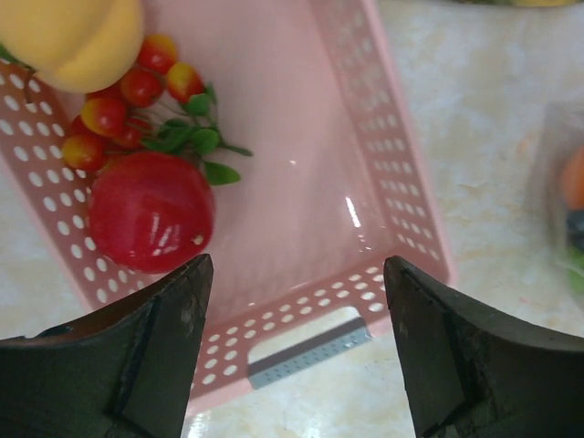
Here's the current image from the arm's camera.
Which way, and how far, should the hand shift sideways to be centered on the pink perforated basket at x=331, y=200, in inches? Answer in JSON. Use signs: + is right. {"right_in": 1.0}
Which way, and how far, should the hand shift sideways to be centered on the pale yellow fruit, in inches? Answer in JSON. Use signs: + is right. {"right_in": -4.5}
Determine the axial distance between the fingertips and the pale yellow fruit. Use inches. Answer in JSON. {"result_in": 4.1}
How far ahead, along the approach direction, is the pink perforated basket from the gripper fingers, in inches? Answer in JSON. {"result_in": 4.4}
